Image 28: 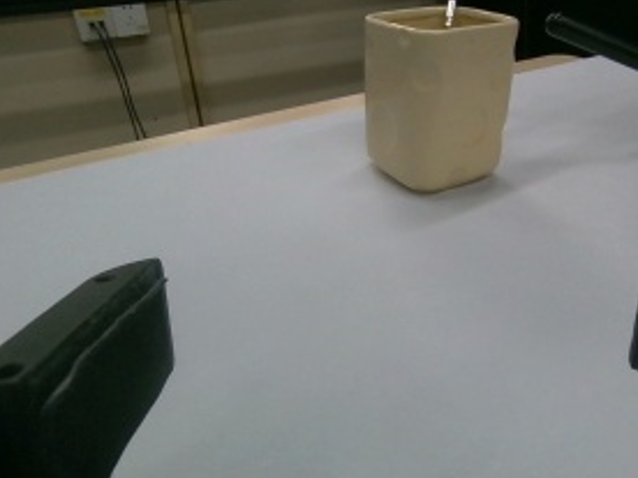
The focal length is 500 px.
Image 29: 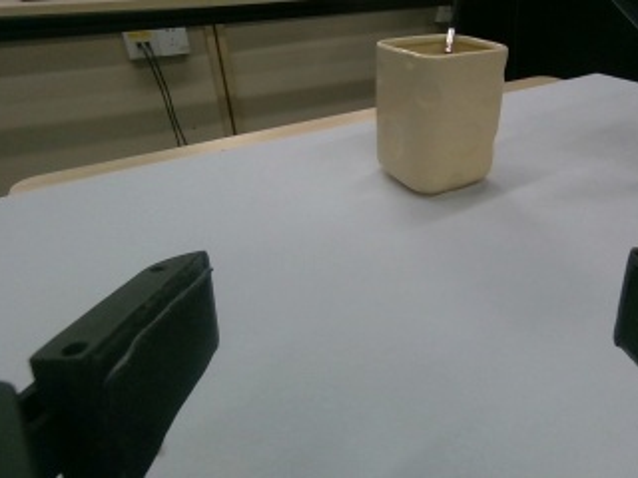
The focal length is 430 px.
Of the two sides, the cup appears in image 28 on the right.
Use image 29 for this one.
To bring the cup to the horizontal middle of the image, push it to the left.
